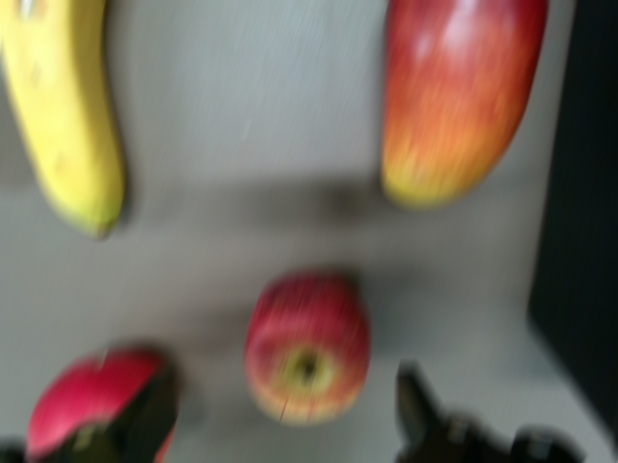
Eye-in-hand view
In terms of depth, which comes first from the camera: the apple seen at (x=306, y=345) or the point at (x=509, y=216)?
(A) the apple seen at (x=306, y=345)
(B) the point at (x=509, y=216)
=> A
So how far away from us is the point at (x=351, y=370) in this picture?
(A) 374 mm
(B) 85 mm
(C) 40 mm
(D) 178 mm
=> D
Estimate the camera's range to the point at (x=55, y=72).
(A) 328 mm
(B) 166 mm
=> B
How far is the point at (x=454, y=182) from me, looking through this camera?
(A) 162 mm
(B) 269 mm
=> A
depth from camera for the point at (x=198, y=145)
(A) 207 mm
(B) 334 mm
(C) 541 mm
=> A
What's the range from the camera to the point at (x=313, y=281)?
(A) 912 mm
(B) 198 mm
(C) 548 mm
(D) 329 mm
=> B
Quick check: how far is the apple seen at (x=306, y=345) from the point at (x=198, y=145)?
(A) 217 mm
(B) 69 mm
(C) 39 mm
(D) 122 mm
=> D
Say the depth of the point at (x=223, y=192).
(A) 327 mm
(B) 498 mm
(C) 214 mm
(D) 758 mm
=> C
